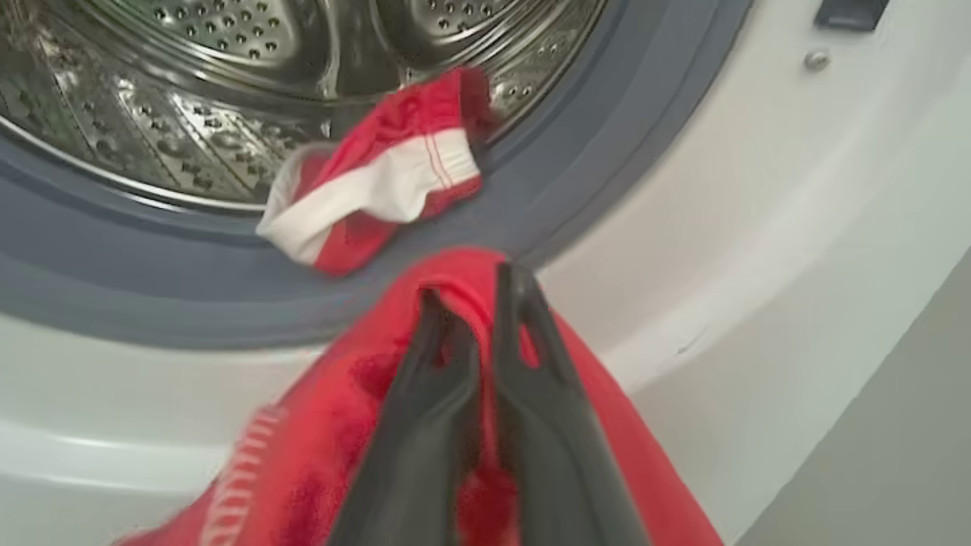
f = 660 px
### Give an estimate of the overall length of the red cloth at pixel (372, 183). Measure in cm. Return JSON.
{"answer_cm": 11.2}

